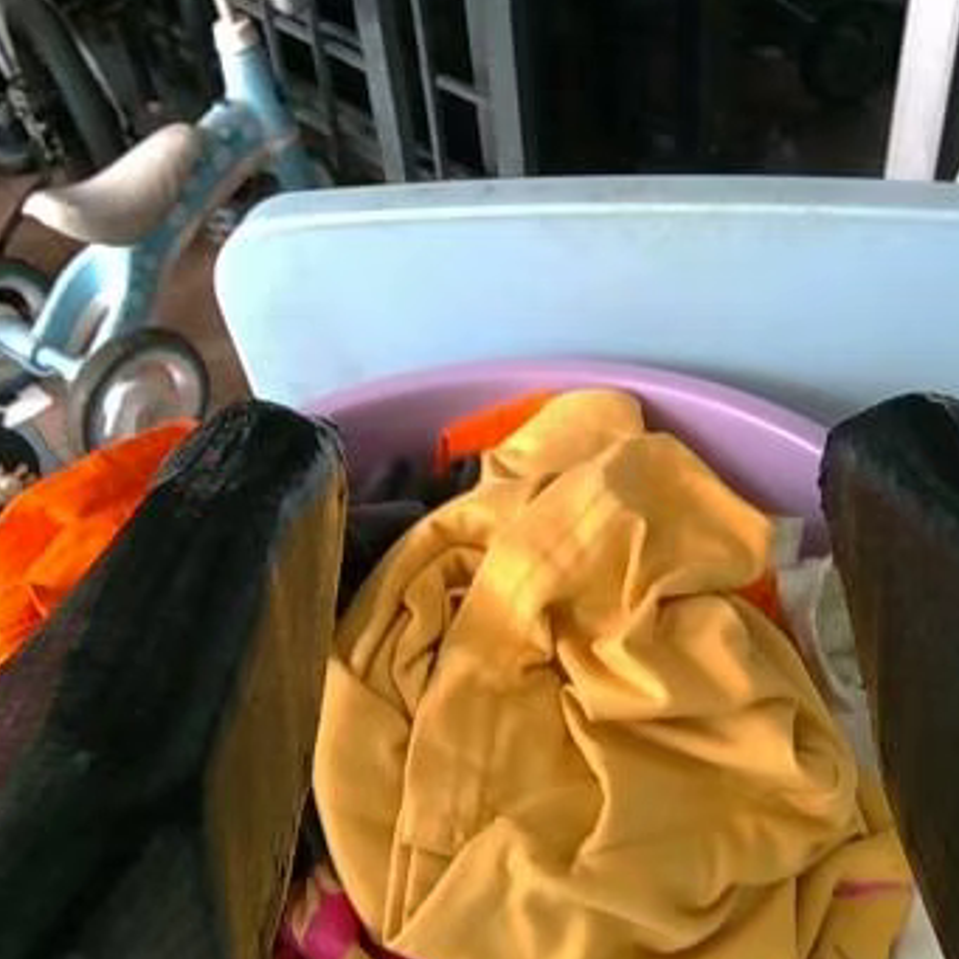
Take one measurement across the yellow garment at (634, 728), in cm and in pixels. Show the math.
True size: about 13.6 cm
Edges: (331, 848), (799, 663)
Size in pixels = sqrt((799 - 331)^2 + (848 - 663)^2) = 503 px
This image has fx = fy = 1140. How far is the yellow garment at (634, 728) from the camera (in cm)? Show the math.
Depth = focal length * true size / size in pixels = 1140 * 13.6 / 503 = 30.8 cm
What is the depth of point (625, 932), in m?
0.271
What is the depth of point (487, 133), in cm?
126.0
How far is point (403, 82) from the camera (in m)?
1.300
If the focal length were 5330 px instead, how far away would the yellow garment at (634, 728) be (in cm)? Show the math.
Depth = focal length * true size / size in pixels = 5330 * 13.6 / 503 = 144.1 cm
